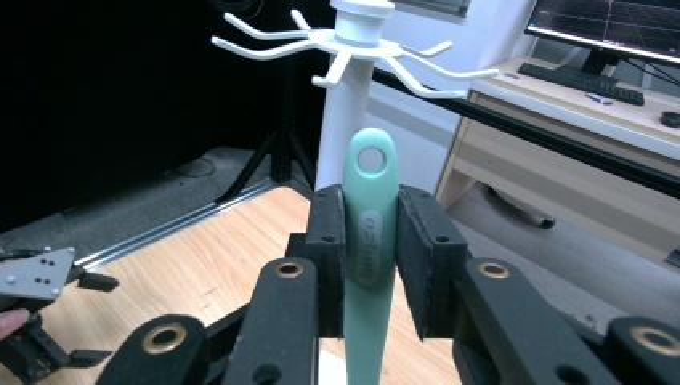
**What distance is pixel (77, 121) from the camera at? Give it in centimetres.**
Around 122.0 centimetres.

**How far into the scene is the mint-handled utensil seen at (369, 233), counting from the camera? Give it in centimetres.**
Around 10.7 centimetres.

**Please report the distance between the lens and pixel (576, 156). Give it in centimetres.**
Around 91.0 centimetres.

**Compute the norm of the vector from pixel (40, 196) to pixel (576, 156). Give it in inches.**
Around 68.8 inches.

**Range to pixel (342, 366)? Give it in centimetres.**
Around 44.3 centimetres.

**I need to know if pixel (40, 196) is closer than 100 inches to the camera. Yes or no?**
Yes.

